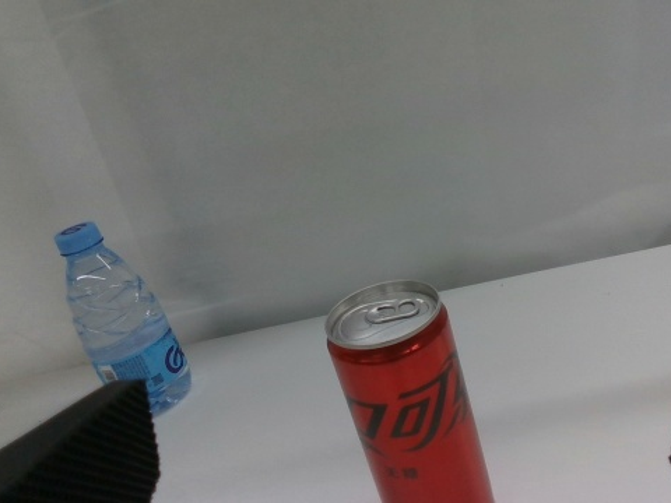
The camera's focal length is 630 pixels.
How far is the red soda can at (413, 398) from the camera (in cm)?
28.3
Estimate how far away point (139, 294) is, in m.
0.518
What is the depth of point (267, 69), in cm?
53.6
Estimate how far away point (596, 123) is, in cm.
56.9
